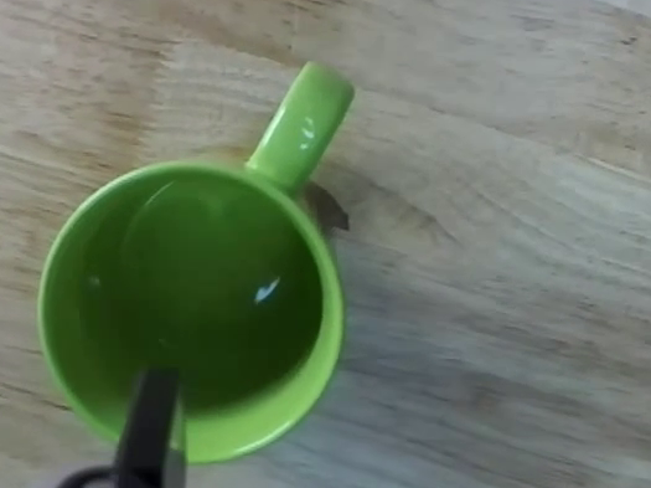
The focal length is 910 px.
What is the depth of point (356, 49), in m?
0.327
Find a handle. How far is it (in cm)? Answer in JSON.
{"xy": [315, 104], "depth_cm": 25.6}
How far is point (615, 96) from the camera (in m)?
0.326
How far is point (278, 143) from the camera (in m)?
0.255
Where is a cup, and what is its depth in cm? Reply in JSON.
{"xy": [189, 287], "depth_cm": 34.6}
